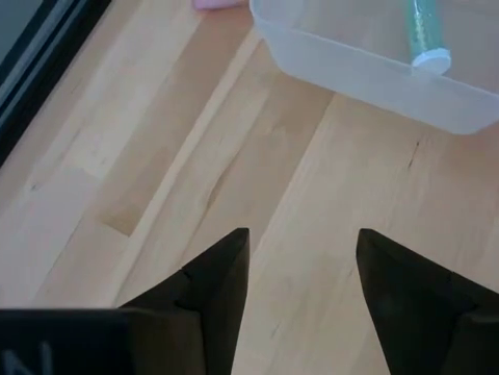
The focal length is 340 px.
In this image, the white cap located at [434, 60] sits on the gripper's right.
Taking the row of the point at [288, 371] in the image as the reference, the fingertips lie above it.
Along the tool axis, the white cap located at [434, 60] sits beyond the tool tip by 6.2 in.
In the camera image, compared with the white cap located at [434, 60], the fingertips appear lower.
